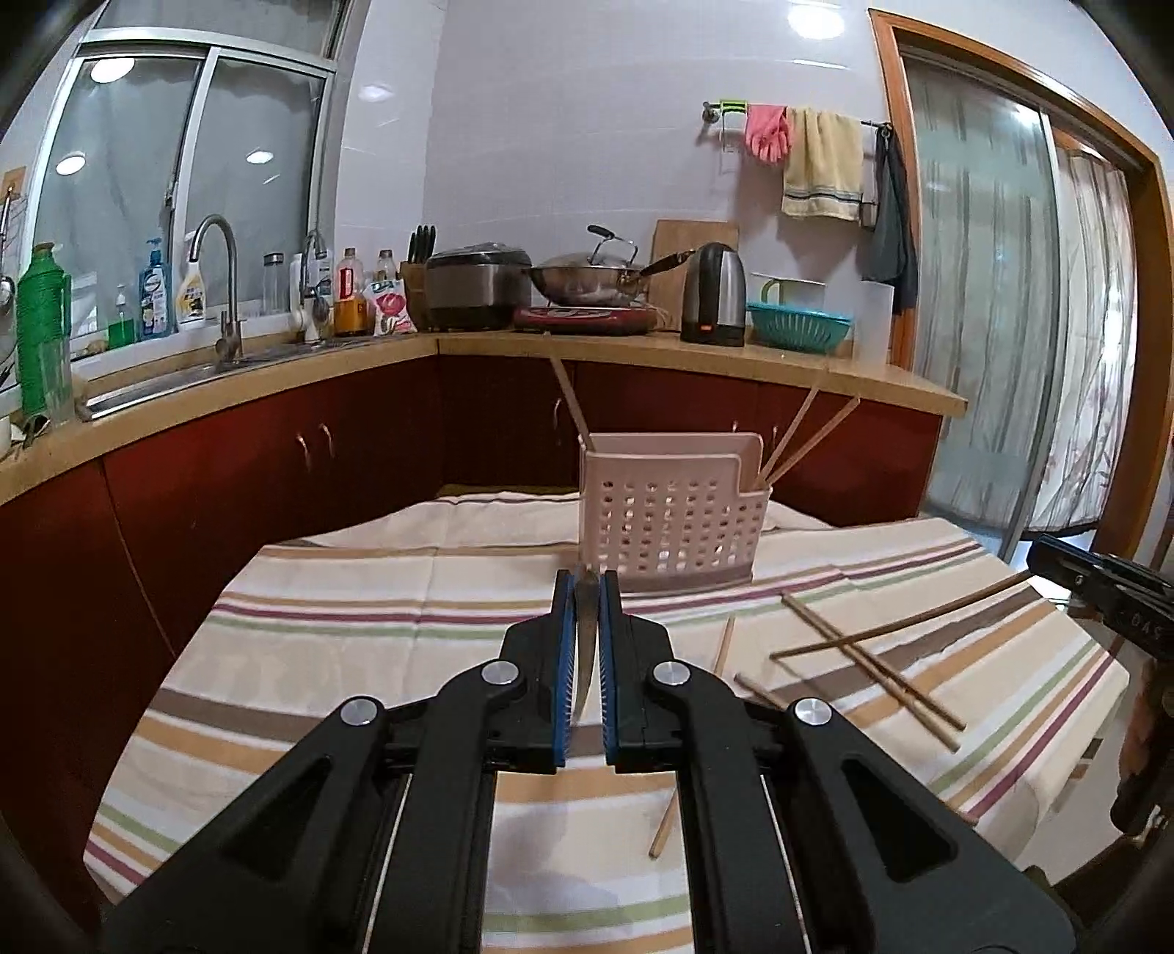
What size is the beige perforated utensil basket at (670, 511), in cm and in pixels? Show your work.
Physical size: about 15.3 cm
Opposite edges: (674, 434), (675, 590)
Size in the image = sqrt((675 - 674)^2 + (590 - 434)^2) = 156 px
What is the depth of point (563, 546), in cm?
51.3
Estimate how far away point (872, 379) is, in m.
0.681
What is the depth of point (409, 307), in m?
1.175
